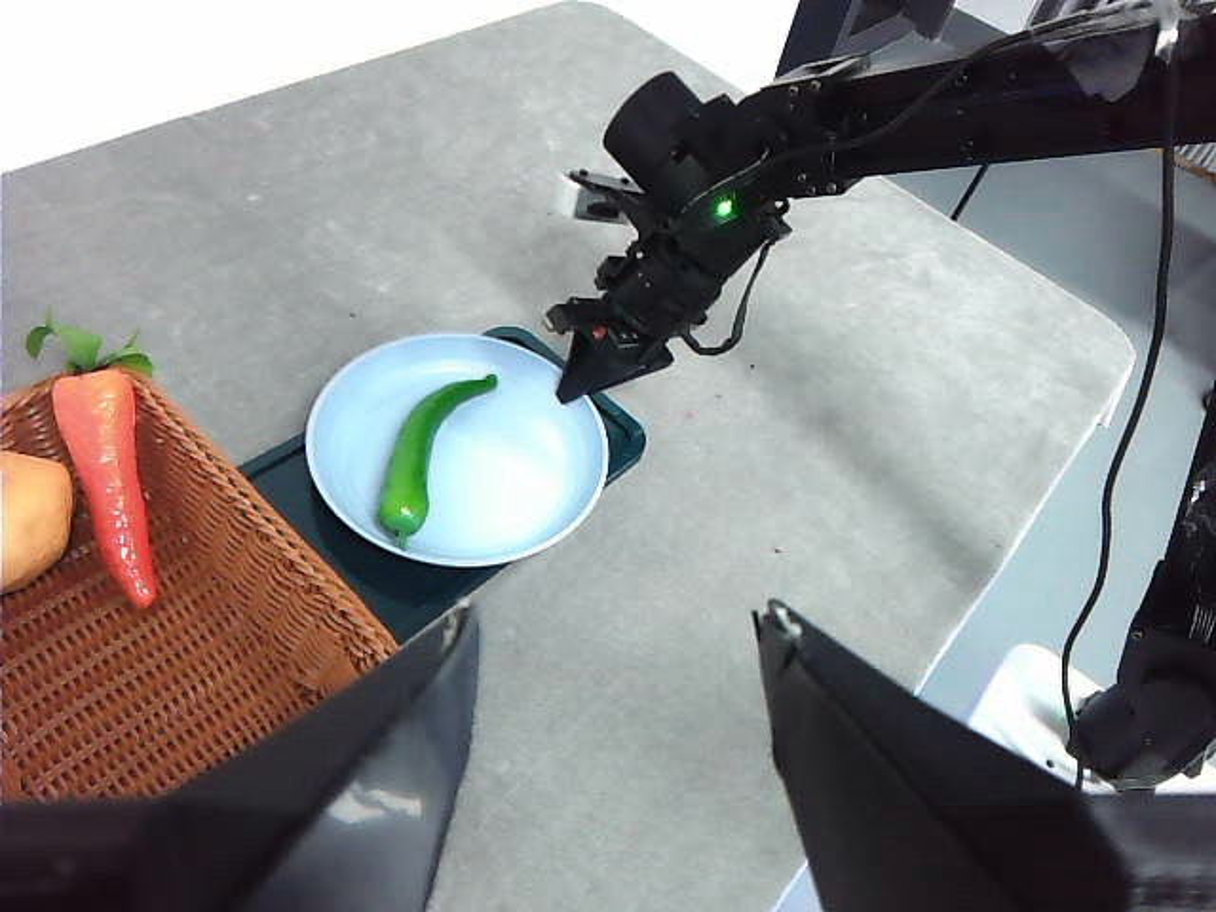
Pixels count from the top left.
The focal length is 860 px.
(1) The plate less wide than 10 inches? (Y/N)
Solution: Y
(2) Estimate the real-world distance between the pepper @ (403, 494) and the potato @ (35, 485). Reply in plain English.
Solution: I'd say 7.7 inches.
